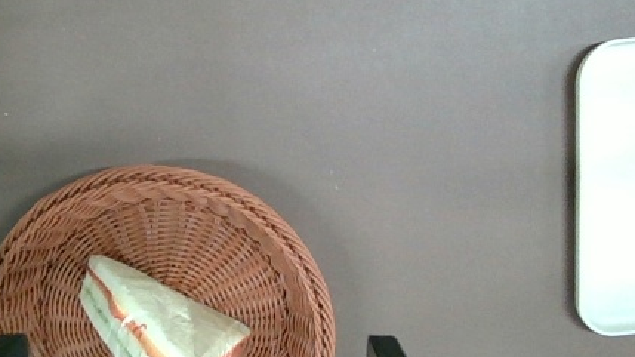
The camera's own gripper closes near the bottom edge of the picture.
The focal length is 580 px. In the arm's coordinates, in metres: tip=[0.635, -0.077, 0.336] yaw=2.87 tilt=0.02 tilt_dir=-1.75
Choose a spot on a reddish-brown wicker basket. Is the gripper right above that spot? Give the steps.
Reddish-brown wicker basket: at (176, 224)
Going straight down, the gripper lands at: (230, 163)
Error right in the image ~ -0.046 m
Error up in the image ~ -0.050 m
Image right, in the arm's axes = (cos(yaw), sin(yaw)) = (cos(2.87), sin(2.87)) = (-0.963, 0.268)
Image up, in the arm's axes = (-sin(yaw), cos(yaw)) = (-0.268, -0.963)
Move = error right * image right + error up * image up = -0.046 * (-0.963, 0.268) + (-0.050) * (-0.268, -0.963) = (0.058, 0.036) m
New position = tip + move = (0.635, -0.077) + (0.058, 0.036) = (0.693, -0.041) m
Length of the move = sqrt(0.058**2 + 0.036**2) = 0.068 m
Lined up (within 0.02 m)? 0.068 >= 0.02, so no
